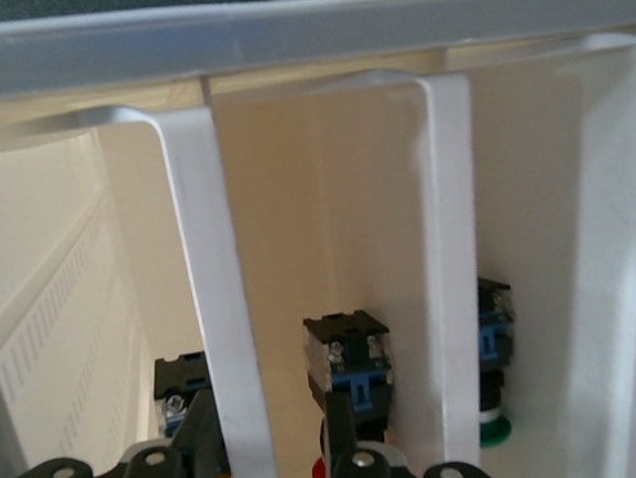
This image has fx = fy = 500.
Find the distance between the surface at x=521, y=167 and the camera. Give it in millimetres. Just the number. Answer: 209
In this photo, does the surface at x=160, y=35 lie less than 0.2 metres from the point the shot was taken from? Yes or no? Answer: Yes.
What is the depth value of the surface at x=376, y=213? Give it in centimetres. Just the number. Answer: 19.3
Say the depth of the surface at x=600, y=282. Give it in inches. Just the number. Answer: 7.0
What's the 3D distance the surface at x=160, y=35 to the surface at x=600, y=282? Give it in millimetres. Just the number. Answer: 162
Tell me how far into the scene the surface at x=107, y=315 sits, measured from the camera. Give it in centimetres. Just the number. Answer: 32.7
